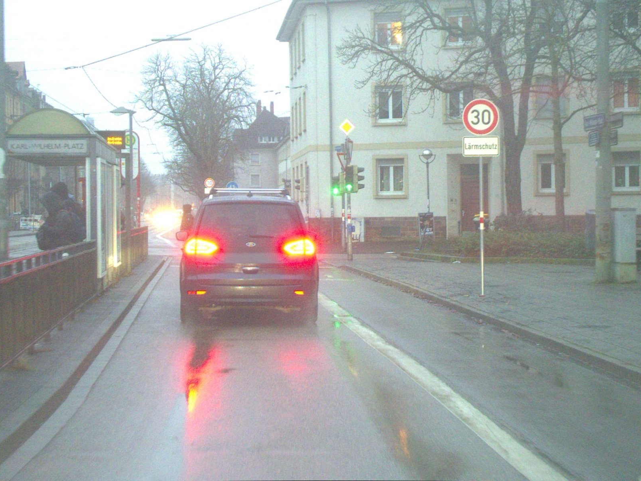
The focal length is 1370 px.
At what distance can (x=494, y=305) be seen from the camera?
67.2 feet

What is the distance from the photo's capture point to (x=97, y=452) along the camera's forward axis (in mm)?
8857

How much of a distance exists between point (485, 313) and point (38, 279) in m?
8.37

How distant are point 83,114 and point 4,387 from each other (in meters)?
11.0

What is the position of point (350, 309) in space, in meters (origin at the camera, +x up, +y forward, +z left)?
(-1.02, 20.40, -0.44)

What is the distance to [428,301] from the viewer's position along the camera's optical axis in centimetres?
2256

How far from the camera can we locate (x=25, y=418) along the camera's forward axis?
30.7ft

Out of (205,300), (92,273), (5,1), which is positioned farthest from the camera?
(92,273)

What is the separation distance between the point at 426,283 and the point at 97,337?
1154 cm

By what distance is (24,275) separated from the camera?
40.0 ft

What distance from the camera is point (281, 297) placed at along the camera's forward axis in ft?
56.6

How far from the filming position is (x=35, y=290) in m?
12.9

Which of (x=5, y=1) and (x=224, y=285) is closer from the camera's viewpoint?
(x=5, y=1)

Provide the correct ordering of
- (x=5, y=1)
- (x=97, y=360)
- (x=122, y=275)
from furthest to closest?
(x=122, y=275), (x=97, y=360), (x=5, y=1)

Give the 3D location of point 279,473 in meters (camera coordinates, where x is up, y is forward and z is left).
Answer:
(-1.38, 8.24, 0.25)

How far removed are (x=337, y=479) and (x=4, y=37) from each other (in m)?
5.94

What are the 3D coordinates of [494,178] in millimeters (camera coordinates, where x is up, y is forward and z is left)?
(2530, 56286, -7159)

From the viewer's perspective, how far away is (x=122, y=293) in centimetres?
2269

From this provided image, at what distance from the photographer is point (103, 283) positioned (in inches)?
797

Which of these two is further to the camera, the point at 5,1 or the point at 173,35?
the point at 173,35

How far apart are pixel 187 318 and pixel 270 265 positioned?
1.45 metres

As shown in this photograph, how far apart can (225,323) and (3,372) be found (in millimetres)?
7030
